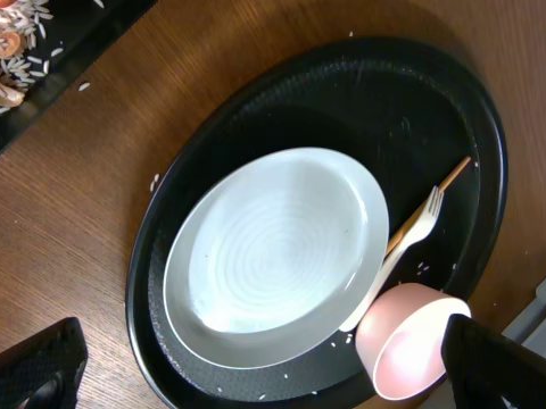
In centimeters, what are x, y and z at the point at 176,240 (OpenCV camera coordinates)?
(-6.1, 2.3, 23.4)

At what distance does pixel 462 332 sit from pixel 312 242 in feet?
0.702

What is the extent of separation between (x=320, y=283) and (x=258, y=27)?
0.208 meters

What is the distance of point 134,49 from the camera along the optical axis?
201 mm

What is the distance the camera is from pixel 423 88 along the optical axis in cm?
29.0

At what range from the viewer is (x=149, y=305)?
24.5 cm

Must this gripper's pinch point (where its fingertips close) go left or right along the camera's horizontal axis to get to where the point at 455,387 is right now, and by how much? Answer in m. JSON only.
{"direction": "right", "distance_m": 0.047}

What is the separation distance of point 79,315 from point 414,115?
0.952 ft

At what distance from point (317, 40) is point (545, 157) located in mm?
318

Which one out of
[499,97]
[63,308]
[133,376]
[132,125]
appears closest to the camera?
[132,125]

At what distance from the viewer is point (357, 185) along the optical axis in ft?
0.934

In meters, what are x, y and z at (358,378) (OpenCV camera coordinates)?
(0.093, 0.190, 0.400)

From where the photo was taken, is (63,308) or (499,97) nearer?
(63,308)

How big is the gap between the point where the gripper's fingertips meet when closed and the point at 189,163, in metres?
0.145

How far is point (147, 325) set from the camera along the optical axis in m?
0.252

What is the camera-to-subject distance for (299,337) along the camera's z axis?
321 mm

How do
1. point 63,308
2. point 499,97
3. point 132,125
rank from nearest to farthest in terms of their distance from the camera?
1. point 132,125
2. point 63,308
3. point 499,97

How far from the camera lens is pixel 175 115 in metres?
0.224

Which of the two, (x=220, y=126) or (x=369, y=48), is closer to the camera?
(x=220, y=126)

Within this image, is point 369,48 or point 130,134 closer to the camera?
point 130,134

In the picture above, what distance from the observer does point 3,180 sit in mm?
197

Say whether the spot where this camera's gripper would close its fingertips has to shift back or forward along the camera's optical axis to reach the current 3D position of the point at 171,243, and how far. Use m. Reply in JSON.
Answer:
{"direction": "forward", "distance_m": 0.140}

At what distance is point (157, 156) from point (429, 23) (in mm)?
222

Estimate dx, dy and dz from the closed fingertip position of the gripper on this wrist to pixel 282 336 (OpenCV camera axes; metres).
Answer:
(0.010, 0.080, 0.223)

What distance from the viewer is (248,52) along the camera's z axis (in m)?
0.228

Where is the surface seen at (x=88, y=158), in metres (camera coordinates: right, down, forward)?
(-0.107, -0.027, 0.211)

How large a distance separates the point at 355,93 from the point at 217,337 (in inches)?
8.45
